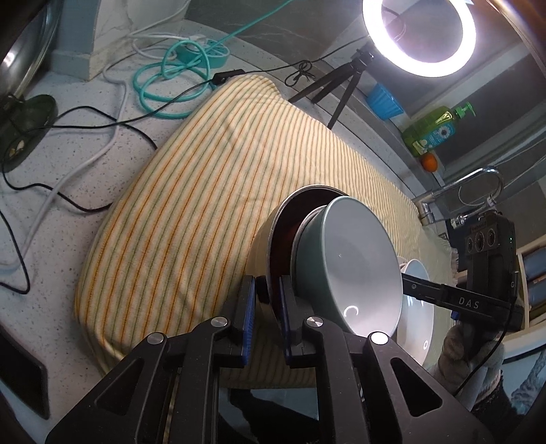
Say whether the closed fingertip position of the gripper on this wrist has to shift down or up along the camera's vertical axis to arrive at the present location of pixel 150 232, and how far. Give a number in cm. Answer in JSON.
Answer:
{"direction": "up", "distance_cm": 3.0}

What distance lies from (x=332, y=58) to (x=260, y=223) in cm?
55.0

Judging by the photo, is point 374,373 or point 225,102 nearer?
point 374,373

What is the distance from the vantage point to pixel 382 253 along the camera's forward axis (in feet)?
0.53

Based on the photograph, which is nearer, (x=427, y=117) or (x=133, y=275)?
(x=133, y=275)

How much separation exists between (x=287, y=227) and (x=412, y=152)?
0.62 metres

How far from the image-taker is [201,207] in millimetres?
187

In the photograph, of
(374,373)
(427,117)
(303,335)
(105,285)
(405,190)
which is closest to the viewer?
(374,373)

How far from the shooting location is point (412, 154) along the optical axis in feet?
1.73

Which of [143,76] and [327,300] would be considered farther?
[143,76]

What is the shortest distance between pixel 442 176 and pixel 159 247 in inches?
40.18

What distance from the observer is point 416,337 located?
0.24 metres

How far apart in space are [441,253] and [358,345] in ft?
2.27

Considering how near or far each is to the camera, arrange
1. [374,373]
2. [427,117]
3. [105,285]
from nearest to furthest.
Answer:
[374,373] < [105,285] < [427,117]

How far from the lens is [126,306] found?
0.413ft

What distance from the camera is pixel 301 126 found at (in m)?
0.32

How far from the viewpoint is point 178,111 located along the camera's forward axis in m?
0.24

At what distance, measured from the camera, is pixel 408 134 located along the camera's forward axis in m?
0.50

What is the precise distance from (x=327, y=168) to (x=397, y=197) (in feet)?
0.82

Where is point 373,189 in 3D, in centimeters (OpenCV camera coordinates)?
(20.5, -7.4, 37.1)

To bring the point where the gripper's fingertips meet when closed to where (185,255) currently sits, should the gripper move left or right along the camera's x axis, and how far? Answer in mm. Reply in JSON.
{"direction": "left", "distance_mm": 70}

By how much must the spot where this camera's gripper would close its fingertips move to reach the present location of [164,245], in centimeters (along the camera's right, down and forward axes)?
(-8.7, -1.9, 2.8)

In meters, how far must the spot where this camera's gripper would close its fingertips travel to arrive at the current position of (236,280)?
0.06

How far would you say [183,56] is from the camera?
0.903 ft

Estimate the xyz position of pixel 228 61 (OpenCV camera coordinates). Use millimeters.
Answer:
(-93, -373, 357)

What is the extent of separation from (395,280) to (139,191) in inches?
9.40

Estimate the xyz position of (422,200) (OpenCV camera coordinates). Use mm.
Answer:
(428, -74, 466)
